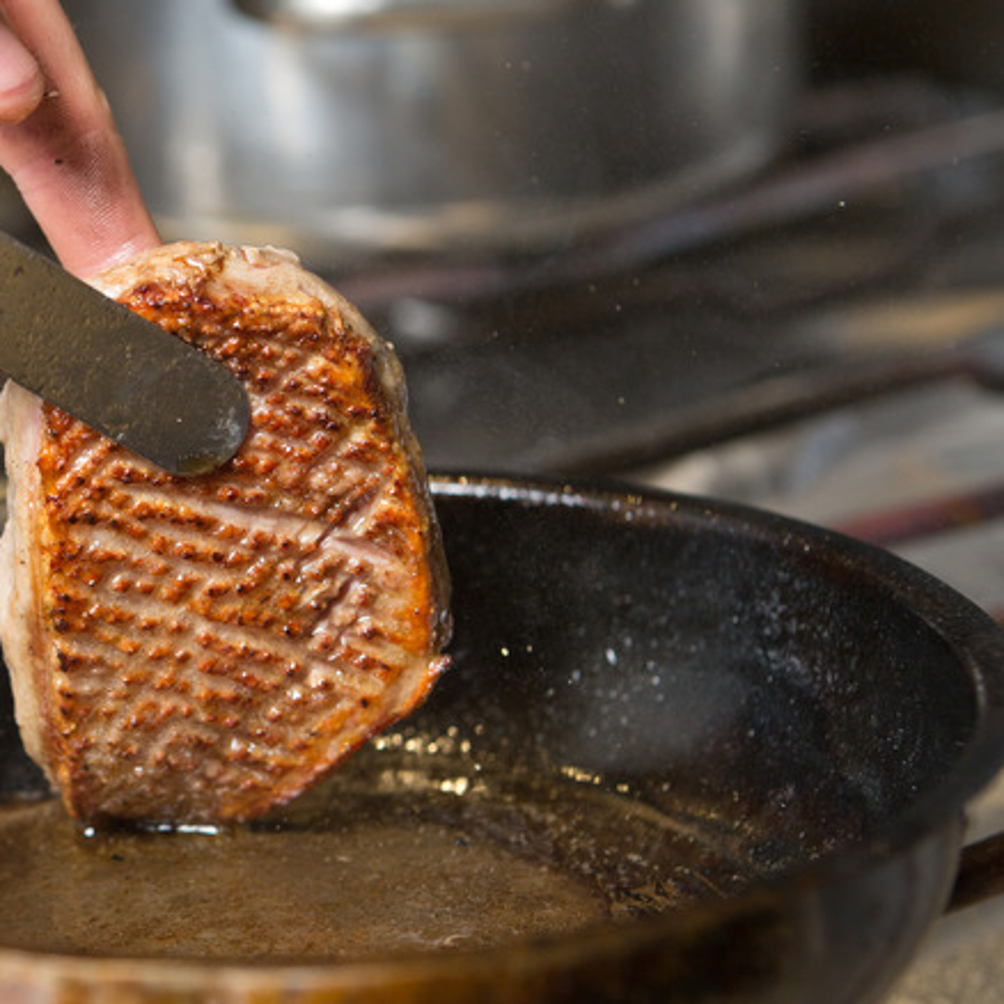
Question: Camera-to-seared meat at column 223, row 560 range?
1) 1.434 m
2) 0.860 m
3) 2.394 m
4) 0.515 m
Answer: 4

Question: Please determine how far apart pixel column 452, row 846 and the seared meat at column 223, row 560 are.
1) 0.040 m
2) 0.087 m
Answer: 2

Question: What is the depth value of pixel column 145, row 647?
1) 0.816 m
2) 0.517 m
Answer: 2

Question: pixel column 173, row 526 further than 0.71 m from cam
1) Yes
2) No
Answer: 2

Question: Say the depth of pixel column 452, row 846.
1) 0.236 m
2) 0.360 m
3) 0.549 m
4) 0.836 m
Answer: 3

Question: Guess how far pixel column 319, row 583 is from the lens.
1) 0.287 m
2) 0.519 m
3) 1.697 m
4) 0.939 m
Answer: 2

